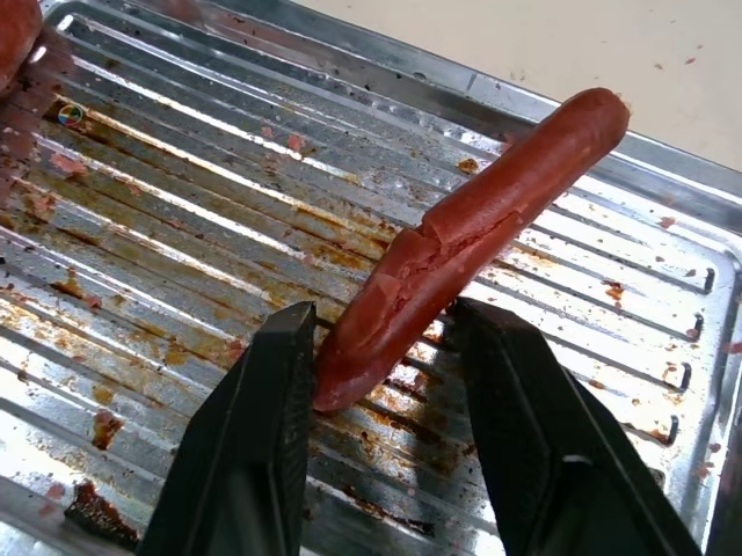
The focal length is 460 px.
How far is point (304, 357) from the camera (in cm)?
8.6
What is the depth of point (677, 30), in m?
0.15
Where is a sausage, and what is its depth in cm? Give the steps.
Position in the image: (468, 239)
Opposite edges: (317, 381), (606, 90)
Size in the image = √((606 − 317)² + (381 − 90)²) = 410 px
True size ≈ 9.5 cm
Distance = focal length × true size ÷ size in the image = 460 × 9.5 ÷ 410 = 10.7 cm
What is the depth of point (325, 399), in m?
0.10
